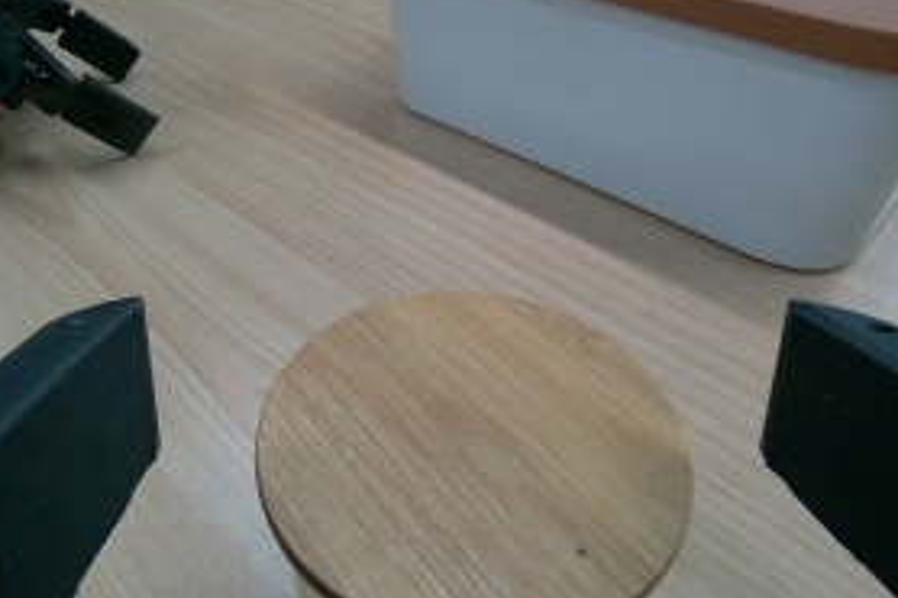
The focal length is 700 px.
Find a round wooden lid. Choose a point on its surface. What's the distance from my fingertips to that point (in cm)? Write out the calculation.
Where the fingertips would meet: at (451, 344), depth ≈ 11.2 cm
Round wooden lid: at (473, 470), depth ≈ 10.5 cm
Ahead = object depth − fingertip depth = 10.5 − 11.2 = -0.7 cm
Right of the fingertips ≈ 0.3 cm
Down from the fingertips ≈ 1.8 cm
Distance = √(ahead² + right² + down²) = √((-0.7)² + 0.3² + 1.8²) = 2.0 cm
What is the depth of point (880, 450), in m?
0.076
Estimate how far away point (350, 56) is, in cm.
43.8
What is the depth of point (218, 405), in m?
0.224
